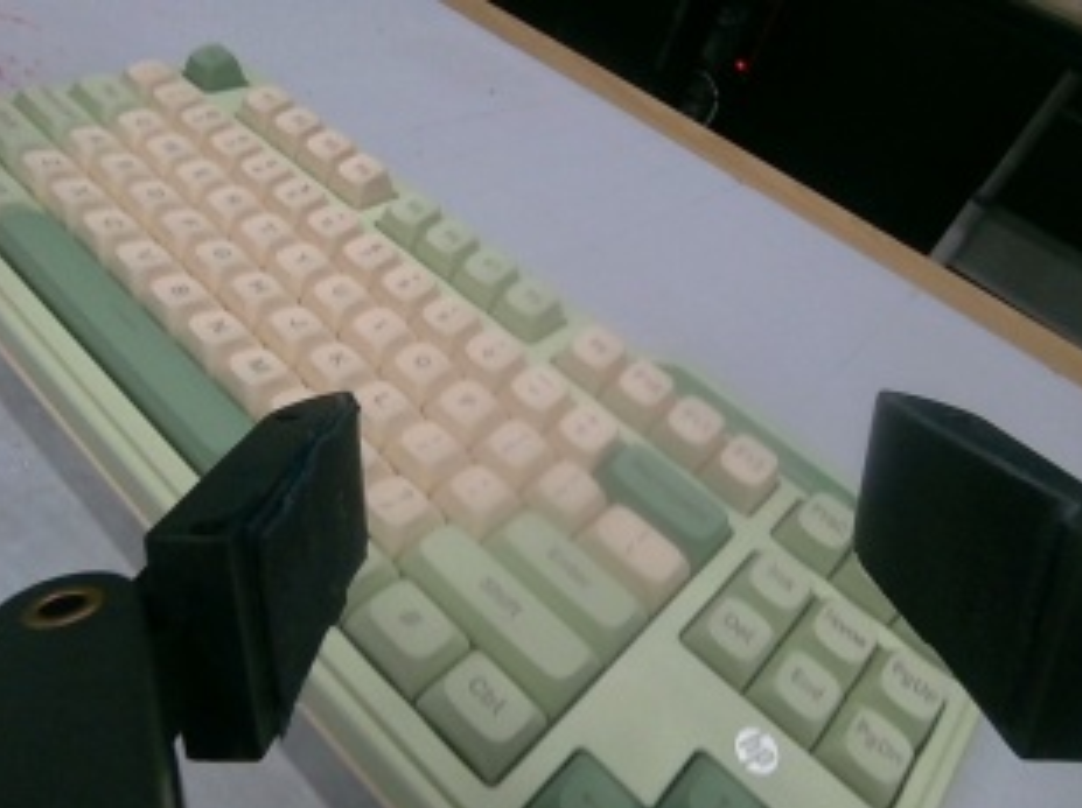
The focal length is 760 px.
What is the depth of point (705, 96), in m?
1.827
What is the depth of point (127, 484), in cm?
18.7
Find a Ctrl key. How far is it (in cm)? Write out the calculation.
Position in the image: (488, 722)
Edges: (445, 679), (519, 753)
Size in pixels = √((519 − 445)² + (753 − 679)²) = 105 px
Real size ≈ 2.1 cm
Depth = focal length × real size ÷ size in pixels = 760 × 2.1 ÷ 105 = 15.2 cm
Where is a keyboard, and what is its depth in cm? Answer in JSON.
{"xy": [621, 662], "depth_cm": 17.5}
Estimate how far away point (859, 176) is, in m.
1.639
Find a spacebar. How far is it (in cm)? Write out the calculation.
Position in the image: (183, 404)
Edges: (94, 354), (141, 308)
Size in pixels = √((141 − 94)² + (354 − 308)²) = 66 px
Real size ≈ 1.7 cm
Depth = focal length × real size ÷ size in pixels = 760 × 1.7 ÷ 66 = 19.6 cm
